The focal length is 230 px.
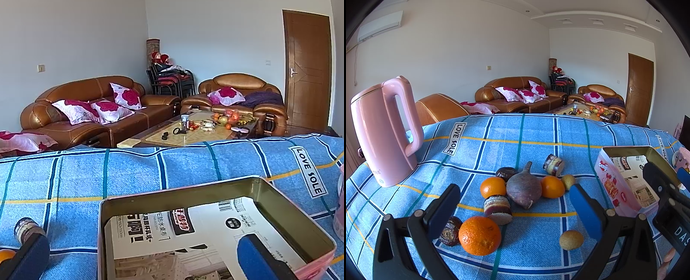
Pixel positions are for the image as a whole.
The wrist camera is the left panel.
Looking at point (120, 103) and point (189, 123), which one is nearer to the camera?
point (189, 123)

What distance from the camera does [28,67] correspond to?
83.70 inches

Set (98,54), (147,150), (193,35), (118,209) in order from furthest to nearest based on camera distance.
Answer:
(193,35)
(98,54)
(147,150)
(118,209)

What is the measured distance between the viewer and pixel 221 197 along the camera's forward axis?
0.278 m

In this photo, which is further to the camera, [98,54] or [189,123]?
[98,54]

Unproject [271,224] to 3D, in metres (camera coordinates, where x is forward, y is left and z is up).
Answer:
(0.250, -0.126, -0.098)

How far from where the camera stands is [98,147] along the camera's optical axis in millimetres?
1950

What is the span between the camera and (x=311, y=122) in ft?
11.808

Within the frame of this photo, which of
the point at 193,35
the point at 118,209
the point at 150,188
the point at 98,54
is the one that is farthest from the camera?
the point at 193,35

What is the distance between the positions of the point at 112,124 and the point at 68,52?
4.275 feet

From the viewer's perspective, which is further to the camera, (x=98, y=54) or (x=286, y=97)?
(x=286, y=97)

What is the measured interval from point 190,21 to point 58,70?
2630 millimetres

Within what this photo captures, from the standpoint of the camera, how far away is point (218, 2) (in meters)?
3.636

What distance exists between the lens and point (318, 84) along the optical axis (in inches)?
132.52

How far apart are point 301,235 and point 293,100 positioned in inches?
160.74

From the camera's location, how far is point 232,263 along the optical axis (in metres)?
0.197

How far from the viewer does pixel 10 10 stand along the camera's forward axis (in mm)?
1766

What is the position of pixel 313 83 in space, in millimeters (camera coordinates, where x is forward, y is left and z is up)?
(3404, -2517, 1058)

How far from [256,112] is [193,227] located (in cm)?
295.2

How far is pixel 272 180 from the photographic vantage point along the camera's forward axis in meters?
0.310

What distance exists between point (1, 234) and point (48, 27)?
9.400ft

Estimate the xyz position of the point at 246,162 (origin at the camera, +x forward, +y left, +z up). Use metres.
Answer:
(0.328, -0.111, -0.031)

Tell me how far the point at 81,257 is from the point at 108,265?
0.033 m
